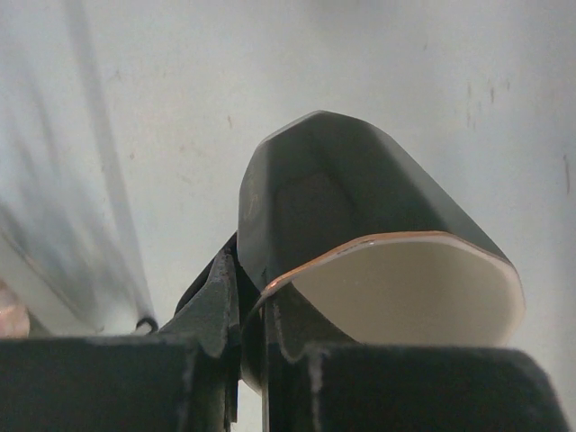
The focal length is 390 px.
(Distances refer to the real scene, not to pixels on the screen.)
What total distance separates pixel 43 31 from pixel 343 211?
38.2 centimetres

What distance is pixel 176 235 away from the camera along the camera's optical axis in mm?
359

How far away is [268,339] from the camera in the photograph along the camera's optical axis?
7.3 centimetres

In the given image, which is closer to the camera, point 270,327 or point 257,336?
point 270,327

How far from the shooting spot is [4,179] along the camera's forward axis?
0.40 meters

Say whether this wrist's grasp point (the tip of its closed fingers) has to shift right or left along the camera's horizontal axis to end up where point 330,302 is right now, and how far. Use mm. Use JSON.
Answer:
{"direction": "right", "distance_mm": 30}

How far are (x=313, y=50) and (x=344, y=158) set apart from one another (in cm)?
18.7

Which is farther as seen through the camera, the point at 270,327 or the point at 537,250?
the point at 537,250

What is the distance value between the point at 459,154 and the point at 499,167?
0.091 feet

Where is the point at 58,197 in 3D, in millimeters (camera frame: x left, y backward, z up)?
(241, -387, 19)

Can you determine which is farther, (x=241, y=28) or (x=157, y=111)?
(x=157, y=111)

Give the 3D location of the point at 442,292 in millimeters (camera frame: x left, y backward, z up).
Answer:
(-56, -146, -28)

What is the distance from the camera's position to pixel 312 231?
10.9 centimetres

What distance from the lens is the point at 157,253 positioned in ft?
1.21

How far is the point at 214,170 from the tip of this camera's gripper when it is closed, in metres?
0.20

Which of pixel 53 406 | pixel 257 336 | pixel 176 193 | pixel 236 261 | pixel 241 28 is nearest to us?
pixel 53 406

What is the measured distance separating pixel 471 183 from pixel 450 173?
16 mm

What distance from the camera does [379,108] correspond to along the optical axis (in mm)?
288

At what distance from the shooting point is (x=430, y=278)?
0.15 meters

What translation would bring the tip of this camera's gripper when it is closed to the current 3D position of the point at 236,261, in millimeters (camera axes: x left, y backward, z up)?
(4, 19, 2)

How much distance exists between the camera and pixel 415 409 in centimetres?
3.1

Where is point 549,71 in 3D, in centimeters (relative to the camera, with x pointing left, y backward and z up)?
(-16.5, -25.8, 9.2)

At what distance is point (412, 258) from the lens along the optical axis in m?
0.15

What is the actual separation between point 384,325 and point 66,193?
1.178 feet

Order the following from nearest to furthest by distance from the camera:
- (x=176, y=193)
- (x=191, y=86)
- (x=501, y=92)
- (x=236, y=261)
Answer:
1. (x=236, y=261)
2. (x=501, y=92)
3. (x=191, y=86)
4. (x=176, y=193)

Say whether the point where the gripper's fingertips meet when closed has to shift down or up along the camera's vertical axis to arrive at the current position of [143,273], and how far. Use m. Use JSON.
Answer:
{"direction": "down", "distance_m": 0.040}

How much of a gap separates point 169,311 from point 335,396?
381 millimetres
